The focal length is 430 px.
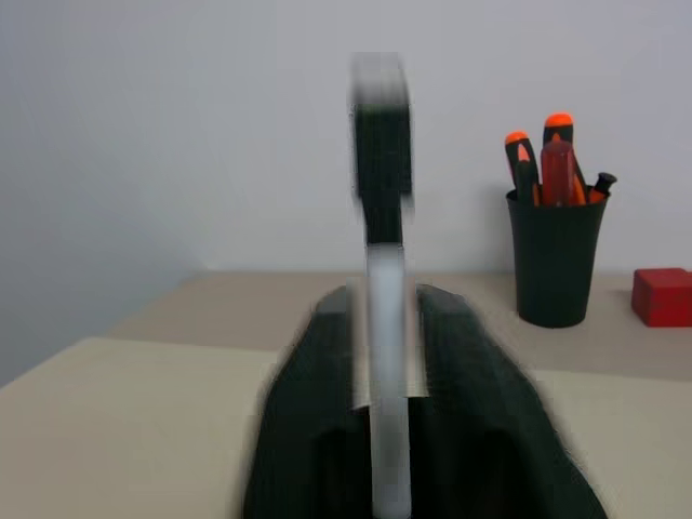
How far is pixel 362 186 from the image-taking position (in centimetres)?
8.1

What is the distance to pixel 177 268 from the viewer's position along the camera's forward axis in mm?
658

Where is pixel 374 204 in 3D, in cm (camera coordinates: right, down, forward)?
(0.5, -1.0, 7.8)

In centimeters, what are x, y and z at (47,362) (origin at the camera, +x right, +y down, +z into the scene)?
(-31.5, 10.7, 44.5)

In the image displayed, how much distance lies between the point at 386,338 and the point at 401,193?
0.086 feet

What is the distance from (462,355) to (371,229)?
0.028m

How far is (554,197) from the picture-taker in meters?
0.358

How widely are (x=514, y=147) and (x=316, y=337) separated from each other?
38.0 cm

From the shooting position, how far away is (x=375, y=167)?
0.077 metres

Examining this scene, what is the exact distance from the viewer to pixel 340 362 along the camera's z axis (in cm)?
6.8

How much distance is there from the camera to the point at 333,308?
0.083 meters

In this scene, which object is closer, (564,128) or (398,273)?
(398,273)

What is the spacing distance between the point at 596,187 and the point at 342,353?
38.3 centimetres

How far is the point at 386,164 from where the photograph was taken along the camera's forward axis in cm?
7.7

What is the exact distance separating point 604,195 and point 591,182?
0.084 meters

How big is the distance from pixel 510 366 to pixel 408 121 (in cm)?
4.6

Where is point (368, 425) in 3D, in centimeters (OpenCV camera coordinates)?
(0.3, 2.6, 6.7)

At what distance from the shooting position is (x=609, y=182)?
36.0 cm

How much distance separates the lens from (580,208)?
1.164 ft
